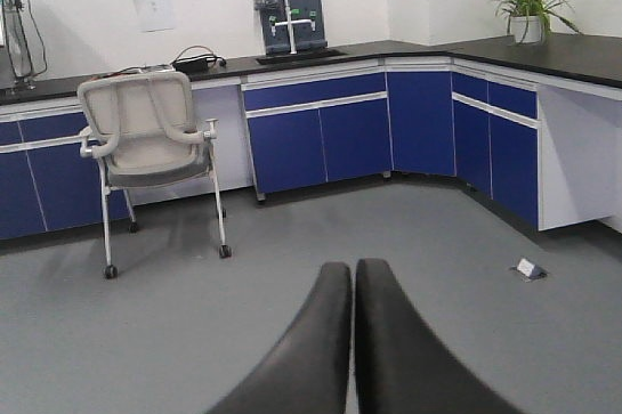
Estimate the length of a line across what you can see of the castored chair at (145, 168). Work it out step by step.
Physical size ≈ 48.6 cm
Opposite edges: (99, 177), (213, 156)
Apparent size = √((213 − 99)² + (177 − 156)²) = 116 px
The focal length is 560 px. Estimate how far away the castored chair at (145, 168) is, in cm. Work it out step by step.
Distance from the camera = focal length × physical size / apparent size = 560 × 48.6 / 116 = 234.6 cm
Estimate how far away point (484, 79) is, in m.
2.517
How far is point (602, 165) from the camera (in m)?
2.275
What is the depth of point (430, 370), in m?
0.077
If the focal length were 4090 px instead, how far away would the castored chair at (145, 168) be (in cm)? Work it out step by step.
Distance from the camera = focal length × physical size / apparent size = 4090 × 48.6 / 116 = 1713.6 cm
